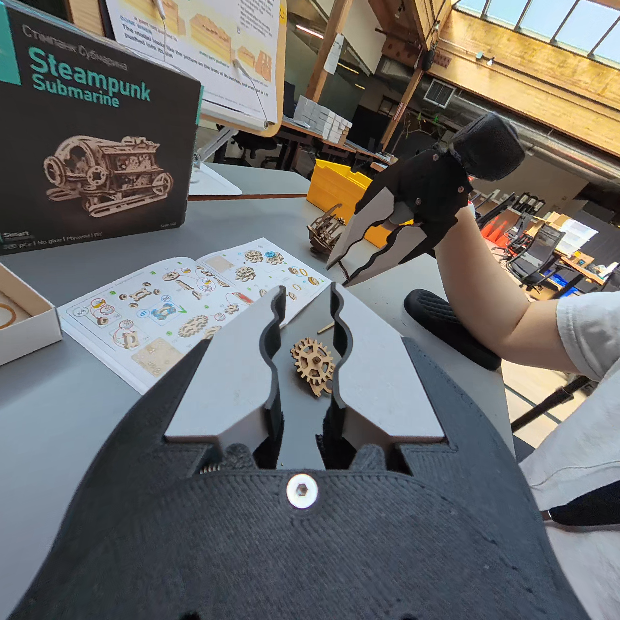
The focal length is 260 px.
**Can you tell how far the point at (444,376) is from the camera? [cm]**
Approximately 7.9 centimetres.

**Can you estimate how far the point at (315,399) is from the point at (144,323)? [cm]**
My estimate is 16.5 centimetres.

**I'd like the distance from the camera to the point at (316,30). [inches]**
Somewhere near 191.7 inches.

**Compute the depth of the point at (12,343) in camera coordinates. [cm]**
The point at (12,343) sits about 16.2 centimetres away.

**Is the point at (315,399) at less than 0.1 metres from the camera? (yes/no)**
no

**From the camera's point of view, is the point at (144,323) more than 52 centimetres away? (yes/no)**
no

